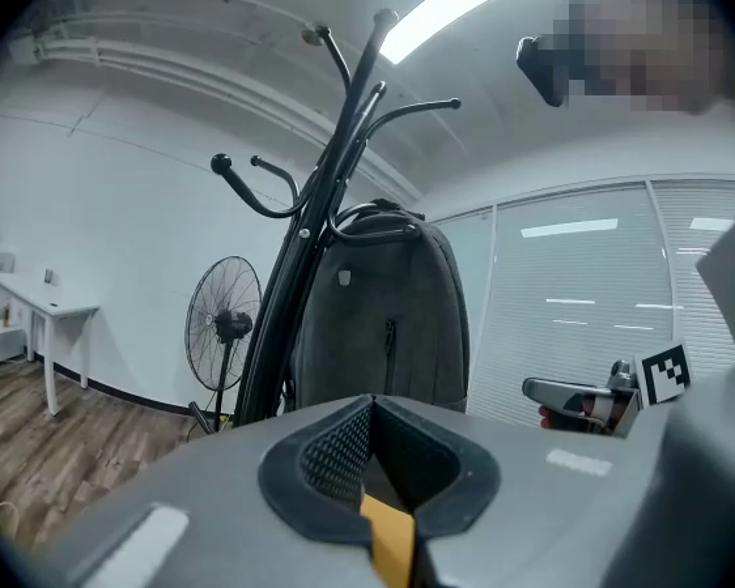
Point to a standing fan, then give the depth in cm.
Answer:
column 221, row 329, 96.4 cm
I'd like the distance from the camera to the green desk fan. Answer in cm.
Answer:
Not in view.
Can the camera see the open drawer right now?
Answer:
No.
